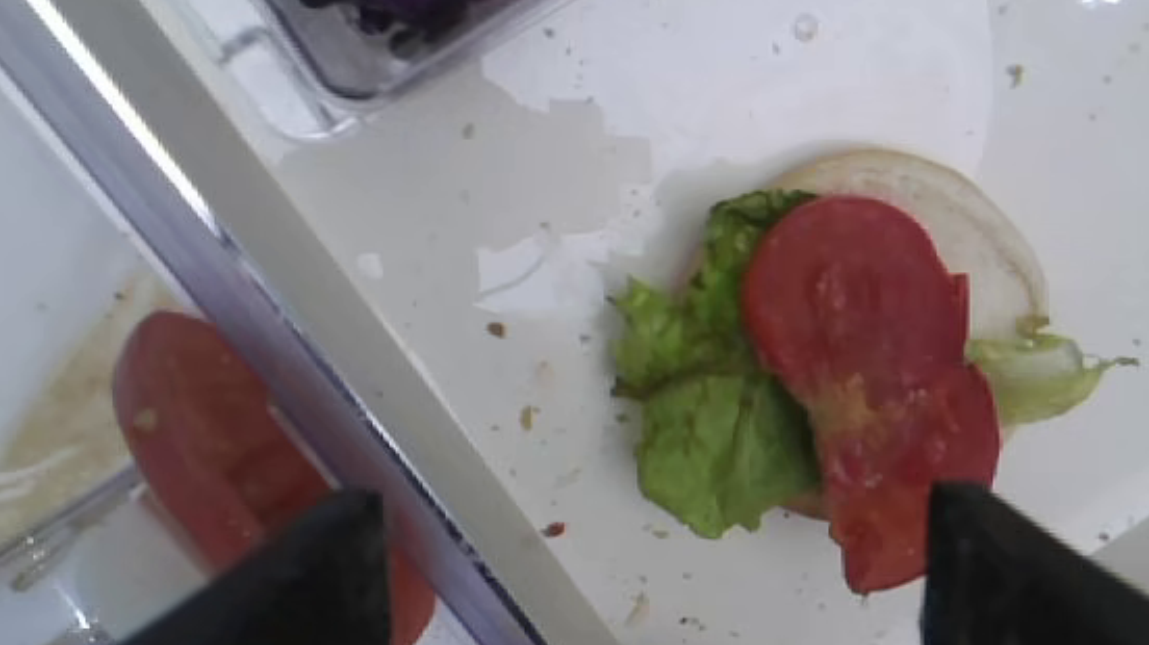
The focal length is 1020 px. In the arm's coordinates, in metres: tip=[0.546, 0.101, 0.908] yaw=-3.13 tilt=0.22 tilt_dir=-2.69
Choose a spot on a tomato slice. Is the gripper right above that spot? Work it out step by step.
Tomato slice: pixel (225, 471)
Going straight down, the gripper lands at: (546, 301)
Error right in the picture ≈ -0.063 m
Error up in the picture ≈ -0.015 m
Picture right, in the arm's axes = (cos(yaw), sin(yaw)) = (cos(-3.13), sin(-3.13)) = (-1.000, -0.012)
Picture up, in the arm's axes = (-sin(yaw), cos(yaw)) = (0.012, -1.000)
Move = error right × picture right + error up × picture up = -0.063 × (-1.000, -0.012) + (-0.015) × (0.012, -1.000) = (0.063, 0.016) m
New position = tip + move = (0.546, 0.101) + (0.063, 0.016) = (0.609, 0.117) m
Length of the move = √(0.063² + 0.016²) = 0.065 m
Lined up (within 0.02 m)? 0.065 ≥ 0.02, so no
